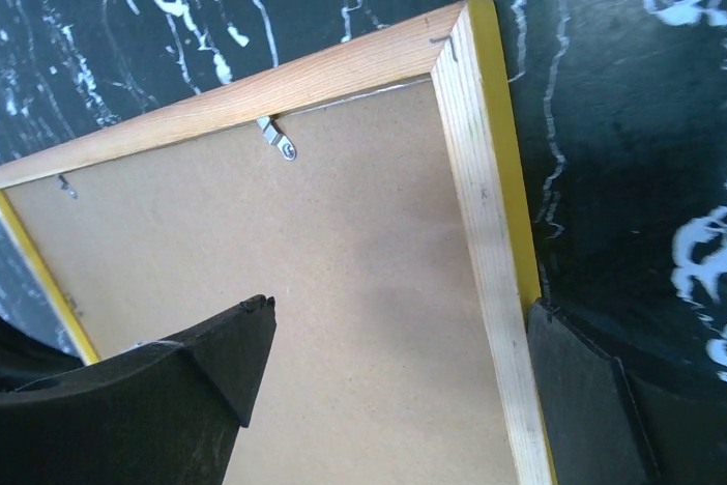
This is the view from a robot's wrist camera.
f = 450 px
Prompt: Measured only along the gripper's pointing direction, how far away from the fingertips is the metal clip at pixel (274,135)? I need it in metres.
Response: 0.074

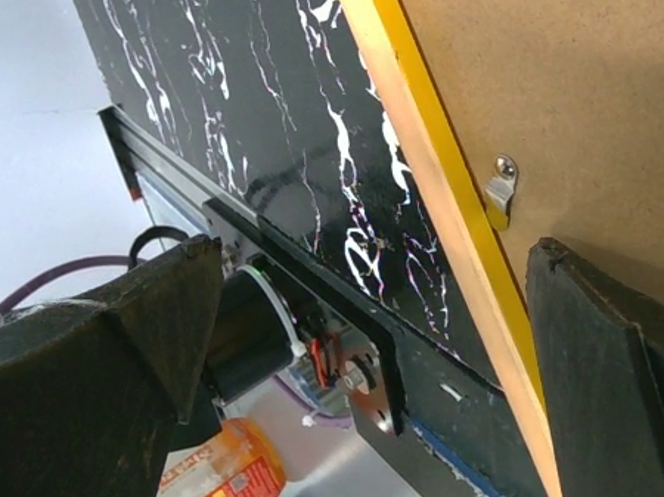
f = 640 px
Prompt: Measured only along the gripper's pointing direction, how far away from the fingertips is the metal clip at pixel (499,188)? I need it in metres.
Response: 0.019

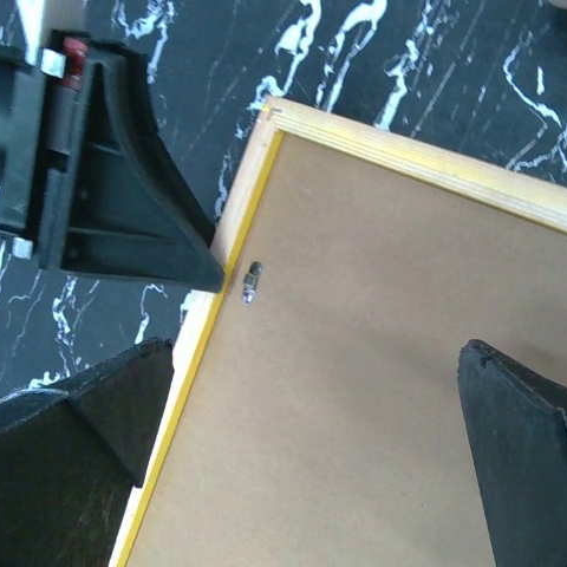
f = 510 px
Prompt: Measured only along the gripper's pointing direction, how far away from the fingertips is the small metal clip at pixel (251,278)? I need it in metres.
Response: 0.098

